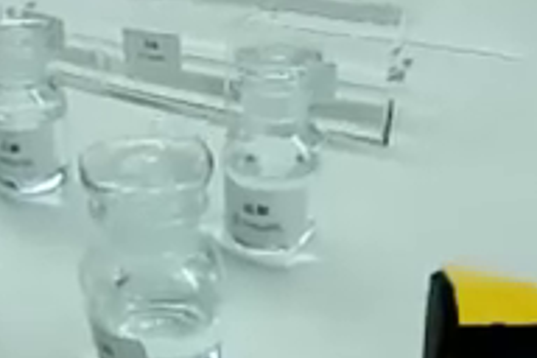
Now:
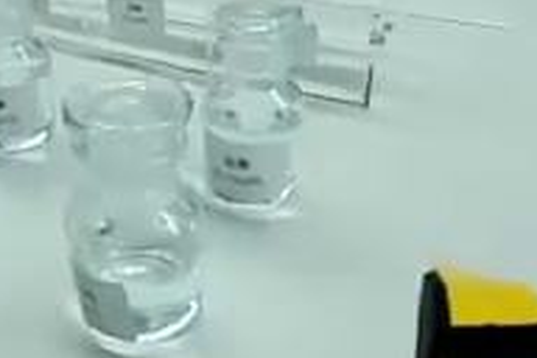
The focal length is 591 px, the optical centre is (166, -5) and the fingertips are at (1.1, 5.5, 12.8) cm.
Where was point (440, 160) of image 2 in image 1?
[459, 196]
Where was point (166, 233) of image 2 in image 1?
[186, 287]
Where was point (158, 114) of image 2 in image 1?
[176, 174]
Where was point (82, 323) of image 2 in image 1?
out of view
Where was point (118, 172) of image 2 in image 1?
[136, 234]
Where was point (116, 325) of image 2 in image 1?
out of view
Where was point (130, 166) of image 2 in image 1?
[147, 228]
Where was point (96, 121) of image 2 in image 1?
[114, 182]
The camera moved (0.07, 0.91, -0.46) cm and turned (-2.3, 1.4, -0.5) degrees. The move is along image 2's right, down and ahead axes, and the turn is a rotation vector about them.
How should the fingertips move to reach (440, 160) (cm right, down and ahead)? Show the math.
Match in image 1: (459, 196)
Lens distortion: too large to triangulate
Depth ≈ 29.0 cm
Right of the camera ≈ 15.0 cm
Down from the camera ≈ 9.1 cm
From the fingertips = (right, down, depth) − fingertips = (15.0, 9.1, 29.0) − (1.1, 5.5, 12.8) = (13.9, 3.6, 16.2) cm
Would closing now pinch that exact spot? no
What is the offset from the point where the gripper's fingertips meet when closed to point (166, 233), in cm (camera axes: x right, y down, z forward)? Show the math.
Match in image 1: (186, 287)
Lens distortion: too large to triangulate
Depth ≈ 17.1 cm
Right of the camera ≈ 0.0 cm
Down from the camera ≈ 7.3 cm
From the fingertips = (right, down, depth) − fingertips = (0.0, 7.3, 17.1) − (1.1, 5.5, 12.8) = (-1.1, 1.8, 4.3) cm
Would closing now pinch that exact spot? no
